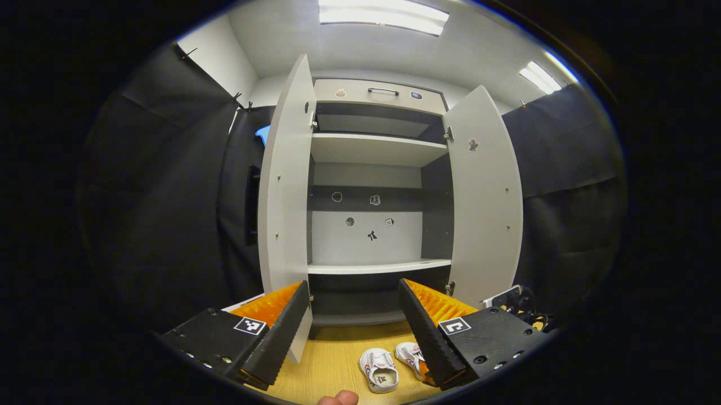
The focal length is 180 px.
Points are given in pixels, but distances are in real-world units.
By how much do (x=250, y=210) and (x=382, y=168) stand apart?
2.034 ft

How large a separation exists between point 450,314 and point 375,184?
0.705 m

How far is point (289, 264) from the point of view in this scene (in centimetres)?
29.1

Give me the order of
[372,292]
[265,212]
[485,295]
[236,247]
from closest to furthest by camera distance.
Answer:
[265,212]
[485,295]
[372,292]
[236,247]

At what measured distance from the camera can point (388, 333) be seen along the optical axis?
483mm

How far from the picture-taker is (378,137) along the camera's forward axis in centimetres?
51.9

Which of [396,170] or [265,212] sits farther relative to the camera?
[396,170]

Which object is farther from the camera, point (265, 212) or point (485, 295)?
point (485, 295)

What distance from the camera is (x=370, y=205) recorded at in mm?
756

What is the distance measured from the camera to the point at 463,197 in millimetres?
468

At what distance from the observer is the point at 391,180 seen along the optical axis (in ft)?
2.519

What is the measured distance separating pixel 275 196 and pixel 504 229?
1.497 feet

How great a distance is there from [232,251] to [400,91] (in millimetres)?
1136

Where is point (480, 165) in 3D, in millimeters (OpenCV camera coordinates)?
(317, -118, 384)

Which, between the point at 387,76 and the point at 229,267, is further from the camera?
the point at 387,76

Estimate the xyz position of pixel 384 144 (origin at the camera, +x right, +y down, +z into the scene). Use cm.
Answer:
(8.1, -22.1, 55.2)

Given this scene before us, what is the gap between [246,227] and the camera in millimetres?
229

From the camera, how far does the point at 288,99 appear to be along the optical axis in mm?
241

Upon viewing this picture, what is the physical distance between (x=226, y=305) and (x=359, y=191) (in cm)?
100.1

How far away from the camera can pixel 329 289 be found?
2.184ft

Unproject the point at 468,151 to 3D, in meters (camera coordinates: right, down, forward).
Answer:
(0.314, -0.174, 0.428)

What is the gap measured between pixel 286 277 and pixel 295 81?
41.2 centimetres

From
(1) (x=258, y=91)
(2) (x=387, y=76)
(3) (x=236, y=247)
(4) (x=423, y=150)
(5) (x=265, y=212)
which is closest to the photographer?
(5) (x=265, y=212)
